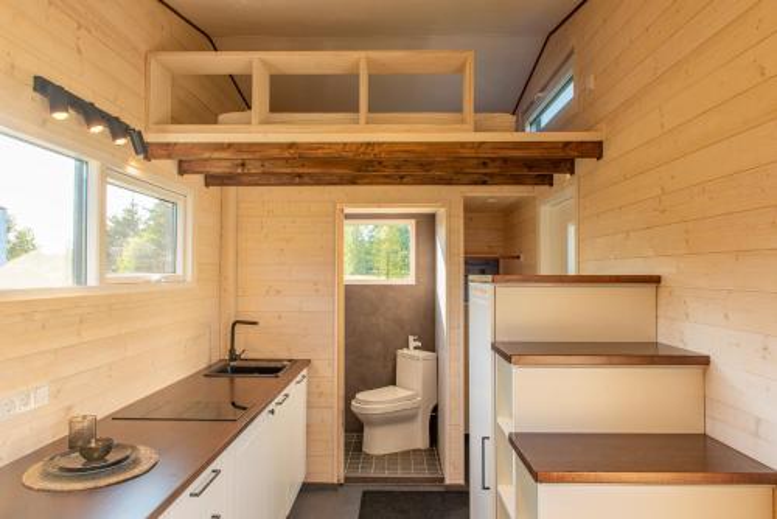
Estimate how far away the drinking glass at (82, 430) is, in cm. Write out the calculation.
Endpoints: (79, 415), (79, 449)
Physical span: about 11.7 cm
Apparent span = 449 - 415 = 34 px
Focal length: about 460 px
Depth = focal length * physical span / apparent span = 460 * 11.7 / 34 = 158.3 cm
